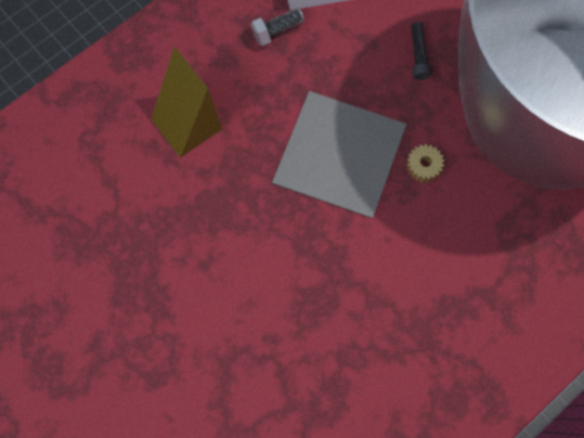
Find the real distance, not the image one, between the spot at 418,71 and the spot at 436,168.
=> 0.102 meters
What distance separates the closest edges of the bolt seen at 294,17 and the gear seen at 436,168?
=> 0.175 meters
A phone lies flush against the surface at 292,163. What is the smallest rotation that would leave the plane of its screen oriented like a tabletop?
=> 0°
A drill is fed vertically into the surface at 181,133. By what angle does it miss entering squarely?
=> 60°
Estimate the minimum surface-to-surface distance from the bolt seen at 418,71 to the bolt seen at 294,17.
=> 0.109 meters
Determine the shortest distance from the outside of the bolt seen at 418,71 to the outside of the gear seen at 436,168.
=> 0.074 meters
